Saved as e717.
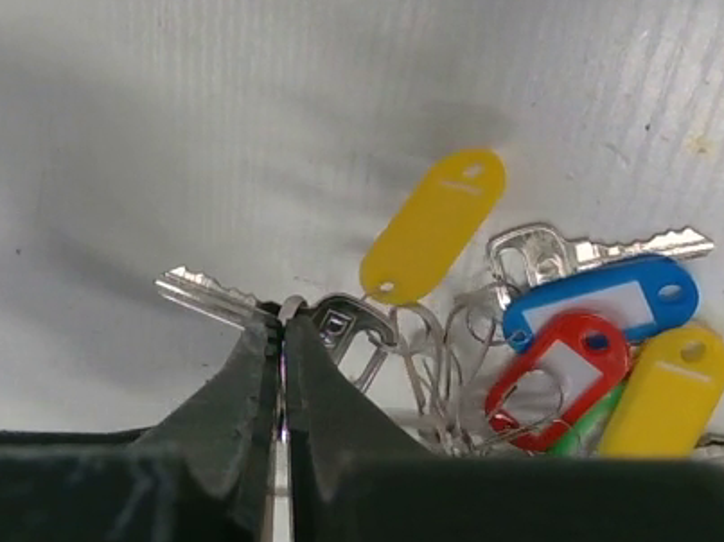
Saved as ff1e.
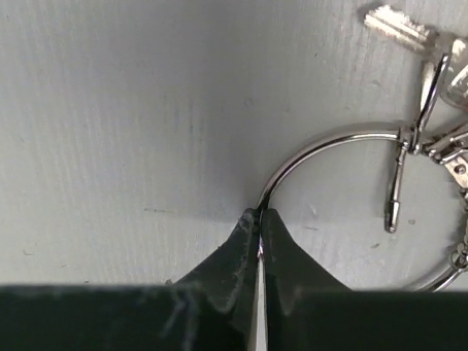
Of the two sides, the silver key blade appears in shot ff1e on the right.
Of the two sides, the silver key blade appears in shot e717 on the left.
